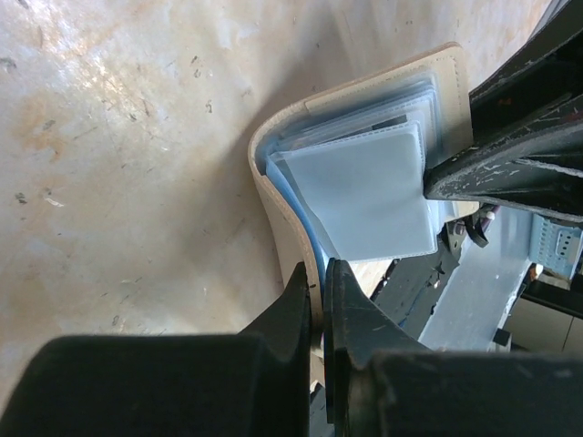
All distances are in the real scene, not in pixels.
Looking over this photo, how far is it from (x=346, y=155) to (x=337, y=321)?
0.253 ft

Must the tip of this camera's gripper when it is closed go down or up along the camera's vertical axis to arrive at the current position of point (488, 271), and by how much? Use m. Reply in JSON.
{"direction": "down", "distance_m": 0.055}

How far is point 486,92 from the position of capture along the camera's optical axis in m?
0.153

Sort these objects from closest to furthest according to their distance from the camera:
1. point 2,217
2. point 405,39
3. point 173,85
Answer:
1. point 2,217
2. point 173,85
3. point 405,39

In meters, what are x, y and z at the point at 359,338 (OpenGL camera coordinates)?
(0.014, -0.025, -0.081)

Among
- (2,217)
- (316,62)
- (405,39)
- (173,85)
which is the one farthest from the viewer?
(405,39)

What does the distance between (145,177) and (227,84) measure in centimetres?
4.3

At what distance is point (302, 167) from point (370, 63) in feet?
0.270

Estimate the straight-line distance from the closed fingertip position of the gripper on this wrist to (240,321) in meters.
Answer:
0.053

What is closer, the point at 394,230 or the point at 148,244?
the point at 148,244

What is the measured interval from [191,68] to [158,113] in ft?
0.060

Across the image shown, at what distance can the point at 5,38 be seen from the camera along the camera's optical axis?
0.093 metres

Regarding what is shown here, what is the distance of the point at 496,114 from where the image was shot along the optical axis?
160 mm

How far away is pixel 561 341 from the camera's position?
3.743 meters

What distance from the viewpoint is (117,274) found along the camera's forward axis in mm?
128

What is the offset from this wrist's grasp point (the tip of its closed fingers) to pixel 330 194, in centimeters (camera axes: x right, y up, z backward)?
(0.3, 2.9, -1.4)

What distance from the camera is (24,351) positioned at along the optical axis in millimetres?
114

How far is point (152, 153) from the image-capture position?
12.5 centimetres

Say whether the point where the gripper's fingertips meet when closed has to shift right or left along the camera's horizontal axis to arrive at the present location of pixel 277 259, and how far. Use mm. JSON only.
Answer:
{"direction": "left", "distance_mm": 19}

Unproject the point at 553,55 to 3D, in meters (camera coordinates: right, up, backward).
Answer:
(0.101, 0.063, -0.143)

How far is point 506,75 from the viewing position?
0.494 feet

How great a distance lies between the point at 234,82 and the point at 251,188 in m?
0.041

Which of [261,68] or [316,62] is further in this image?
[316,62]

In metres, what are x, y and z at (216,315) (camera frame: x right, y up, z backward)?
(-0.031, -0.040, -0.165)

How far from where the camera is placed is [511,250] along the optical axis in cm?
62.1

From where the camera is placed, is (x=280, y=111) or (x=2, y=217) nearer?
(x=2, y=217)

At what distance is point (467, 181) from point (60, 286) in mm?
144
